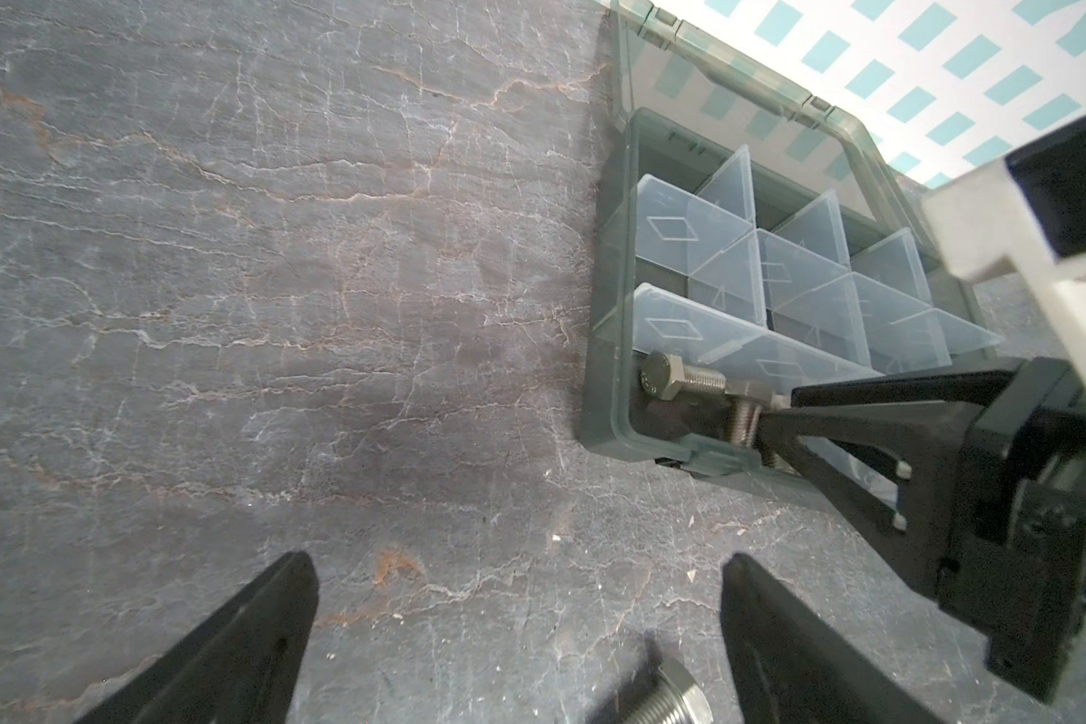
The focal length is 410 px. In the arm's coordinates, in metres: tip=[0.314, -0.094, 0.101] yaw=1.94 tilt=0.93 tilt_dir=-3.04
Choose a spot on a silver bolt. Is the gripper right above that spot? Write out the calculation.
Silver bolt: at (673, 689)
Going straight down, the gripper lands at: (436, 562)
Error right in the picture ≈ 0.098 m
Error up in the picture ≈ -0.046 m
Picture right, in the arm's axes = (cos(yaw), sin(yaw)) = (cos(1.94), sin(1.94)) = (-0.361, 0.933)
Picture up, in the arm's axes = (-sin(yaw), cos(yaw)) = (-0.933, -0.361)
Move = error right × picture right + error up × picture up = 0.098 × (-0.361, 0.933) + (-0.046) × (-0.933, -0.361) = (0.008, 0.108) m
Goal = tip + move = (0.314, -0.094) + (0.008, 0.108) = (0.322, 0.014) m
Distance to move = √(0.008² + 0.108²) = 0.108 m
Lined up (within 0.02 m)? 0.108 ≥ 0.02, so no
